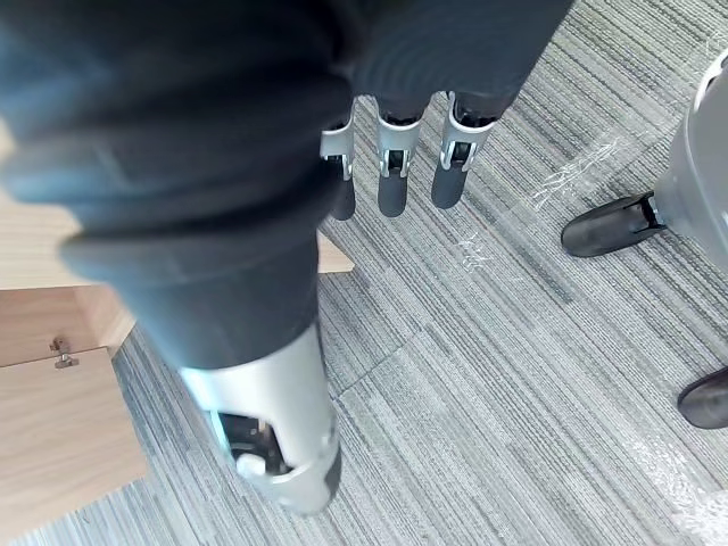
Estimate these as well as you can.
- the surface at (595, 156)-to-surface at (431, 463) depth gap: 0.16 metres.
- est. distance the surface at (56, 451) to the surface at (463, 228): 1.18 metres.
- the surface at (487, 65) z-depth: 0.07 metres.
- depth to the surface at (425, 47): 0.06 metres.
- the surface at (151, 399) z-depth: 1.18 metres.
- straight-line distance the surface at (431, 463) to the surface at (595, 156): 0.60 metres.
